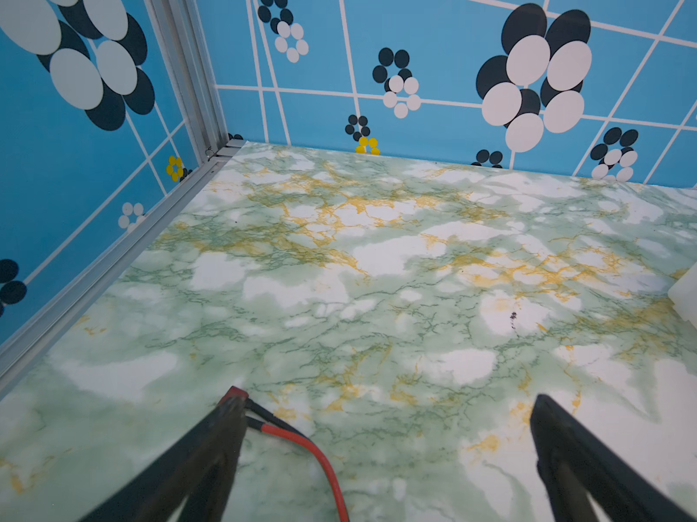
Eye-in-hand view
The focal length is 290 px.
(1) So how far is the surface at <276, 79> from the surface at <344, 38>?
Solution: around 4.2 inches
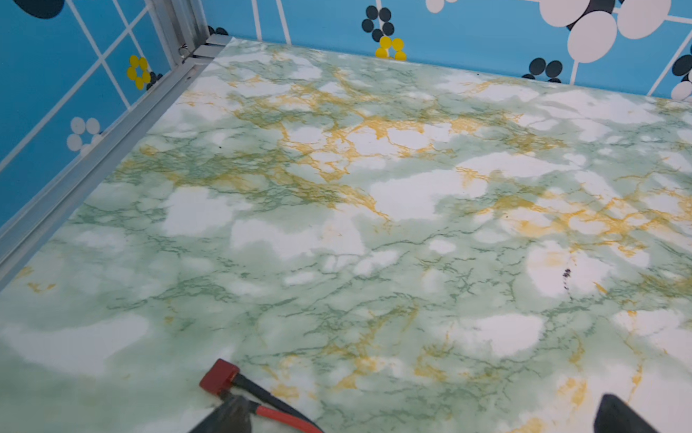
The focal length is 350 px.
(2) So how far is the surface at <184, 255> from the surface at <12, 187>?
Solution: around 6.7 inches
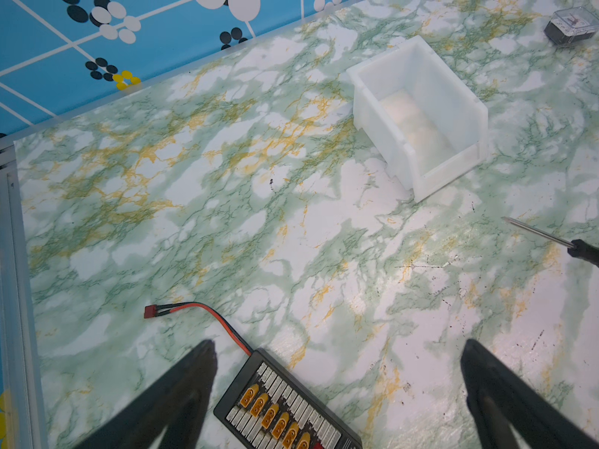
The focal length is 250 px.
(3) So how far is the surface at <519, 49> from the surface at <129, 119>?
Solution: around 26.3 inches
